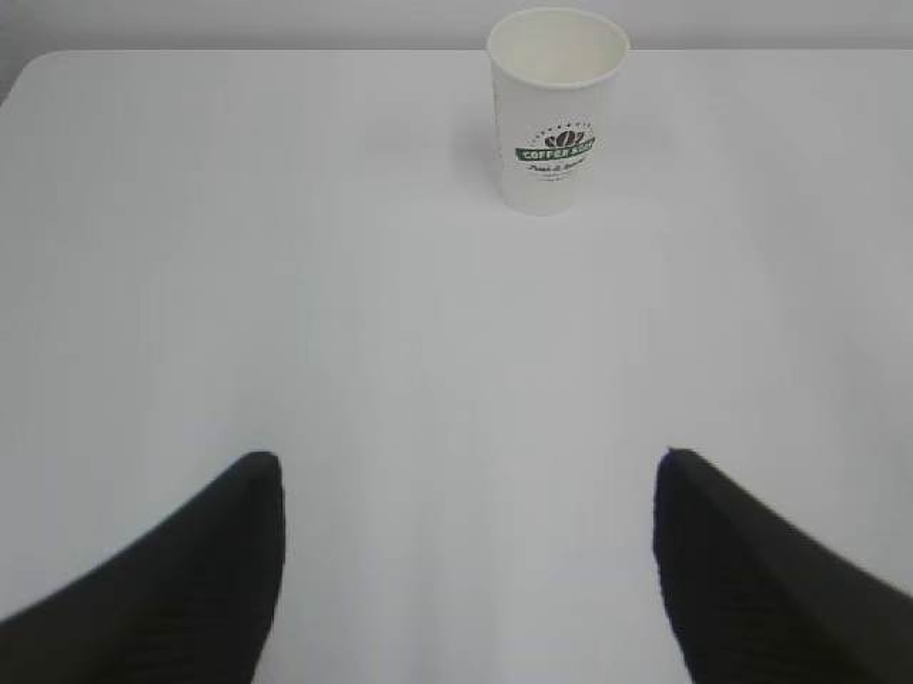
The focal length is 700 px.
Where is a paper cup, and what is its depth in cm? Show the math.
Position in the image: (555, 106)
Edges: (492, 94), (603, 126)
Size in pixels = sqrt((603 - 492)**2 + (126 - 94)**2) = 116 px
True size ~ 7.8 cm
Distance from the camera = focal length * true size / size in pixels = 700 * 7.8 / 116 = 47.1 cm
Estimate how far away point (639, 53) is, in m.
0.660
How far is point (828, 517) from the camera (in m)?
0.373
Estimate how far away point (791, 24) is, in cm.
68.2
